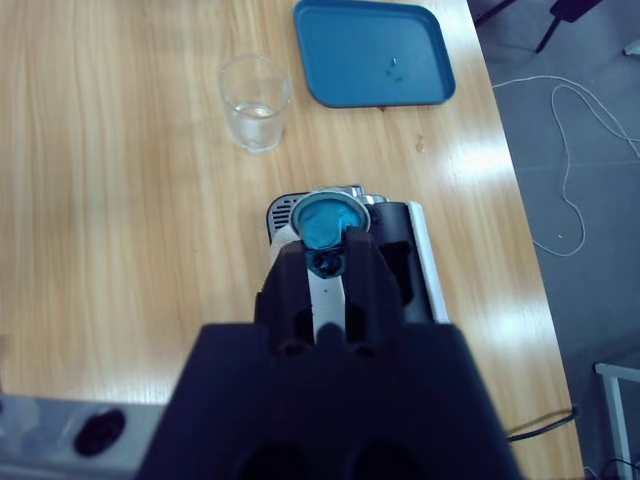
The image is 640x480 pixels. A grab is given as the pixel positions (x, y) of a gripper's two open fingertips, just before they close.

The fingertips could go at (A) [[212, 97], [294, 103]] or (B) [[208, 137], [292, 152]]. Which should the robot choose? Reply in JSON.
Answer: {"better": "A", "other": "slips"}

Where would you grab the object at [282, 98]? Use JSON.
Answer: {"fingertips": [[211, 93], [293, 95]]}

